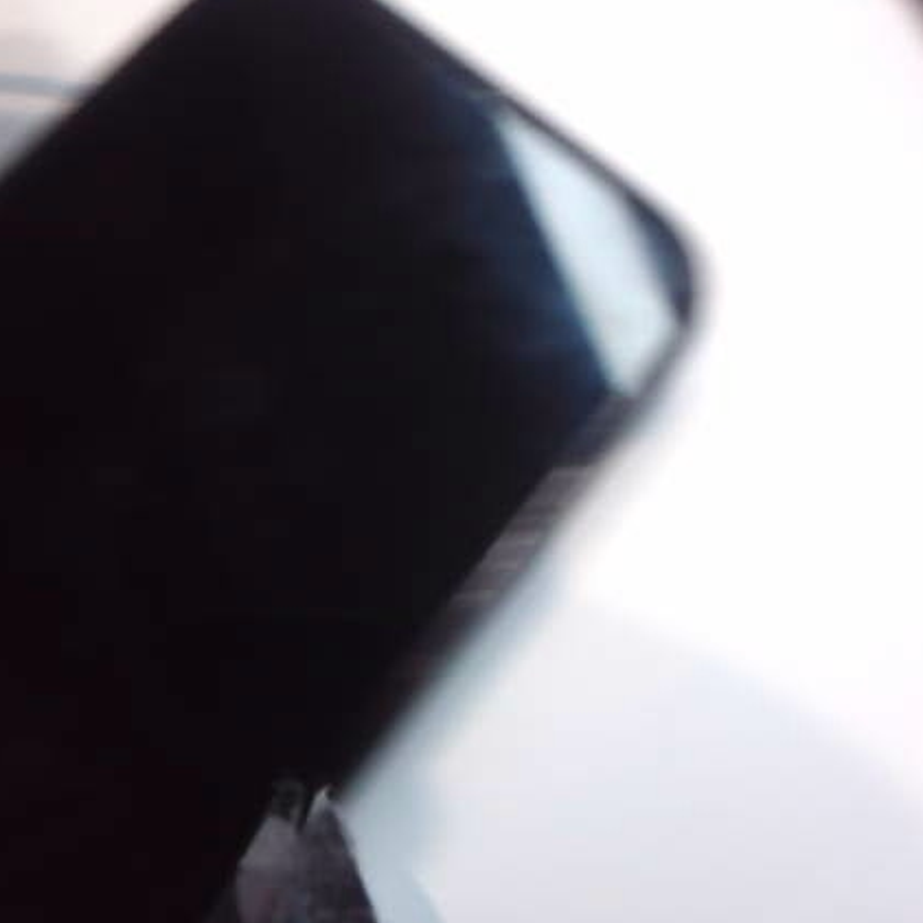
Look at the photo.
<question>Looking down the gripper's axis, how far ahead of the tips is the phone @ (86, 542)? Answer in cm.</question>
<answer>Approx. 3.2 centimetres</answer>
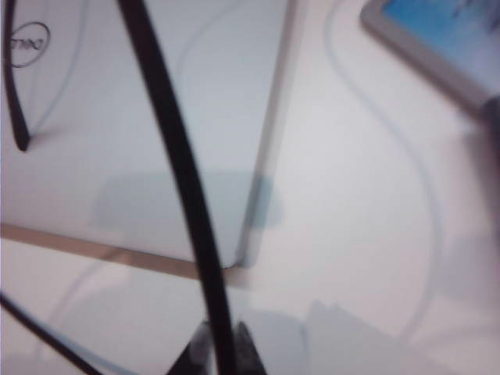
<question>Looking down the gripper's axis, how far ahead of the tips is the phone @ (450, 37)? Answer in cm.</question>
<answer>Approx. 11.1 centimetres</answer>
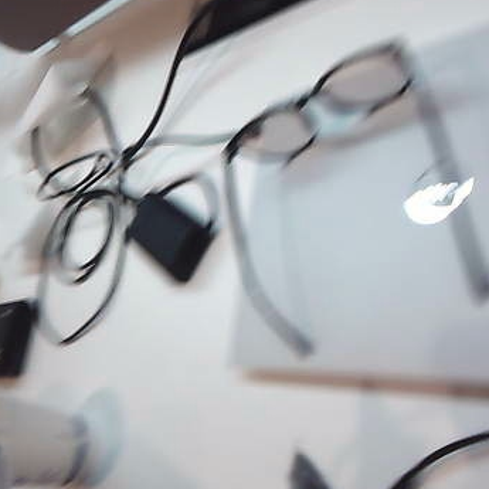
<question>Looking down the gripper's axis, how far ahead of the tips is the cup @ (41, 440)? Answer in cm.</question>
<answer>Approx. 26.1 centimetres</answer>
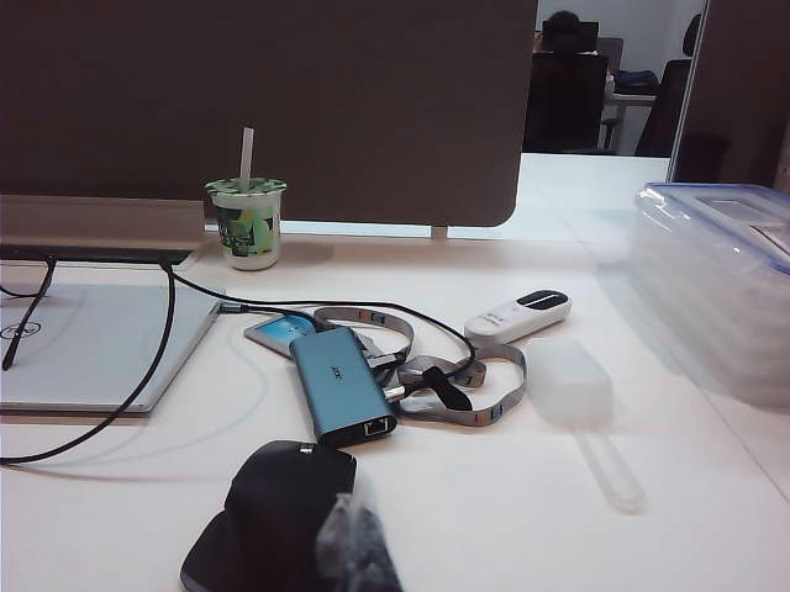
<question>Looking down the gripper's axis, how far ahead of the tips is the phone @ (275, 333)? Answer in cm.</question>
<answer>Approx. 35.7 centimetres</answer>
